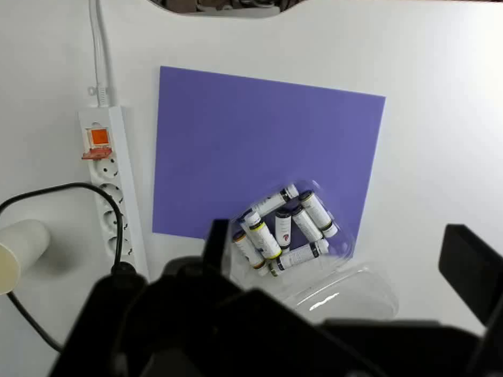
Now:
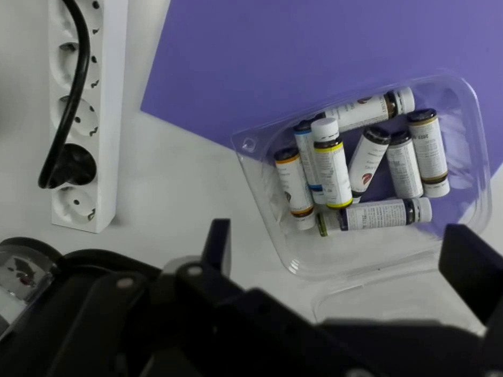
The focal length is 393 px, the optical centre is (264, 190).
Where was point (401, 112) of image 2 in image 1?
[291, 197]
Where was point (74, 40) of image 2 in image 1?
[110, 209]
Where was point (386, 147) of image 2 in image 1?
[289, 218]
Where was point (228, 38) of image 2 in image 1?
[190, 182]
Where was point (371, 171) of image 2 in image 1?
[287, 233]
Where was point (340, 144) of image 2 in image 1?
[262, 223]
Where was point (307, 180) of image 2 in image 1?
[255, 246]
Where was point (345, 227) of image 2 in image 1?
[282, 268]
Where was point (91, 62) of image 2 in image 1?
[121, 216]
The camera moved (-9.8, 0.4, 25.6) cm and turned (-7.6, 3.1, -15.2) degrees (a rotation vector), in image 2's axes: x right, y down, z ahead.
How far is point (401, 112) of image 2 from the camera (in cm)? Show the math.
Same point in image 1: (291, 197)
Lens distortion: small
Corrected for the turn = (291, 197) rotated by (7.6, -3.1, 15.2) degrees = (274, 149)
Shift in x = 274 − 401 = -127 px
Pixels from centre = 274 − 264 = 10 px
Depth = (focal length × move right − pixels from centre × move ahead) ÷ shift = (393 × (-9.8) − 10 × 25.6) ÷ (-127) = (-3851.4 − 256) ÷ (-127) = -4107.4 ÷ (-127) = 32.3 cm
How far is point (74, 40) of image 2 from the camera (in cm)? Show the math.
Same point in image 1: (110, 209)
Lens distortion: small
Corrected for the turn = (110, 209) rotated by (7.6, -3.1, 15.2) degrees = (91, 112)
Shift in y = 112 − 40 = 72 px
Pixels from centre = 112 − 190 = -78 px
Depth = (focal length × move down − pixels from centre × move ahead) ÷ shift = (393 × 0.4 − (-78) × 25.6) ÷ 72 = (157.2 − (-1996.8)) ÷ 72 = 2154 ÷ 72 = 29.9 cm
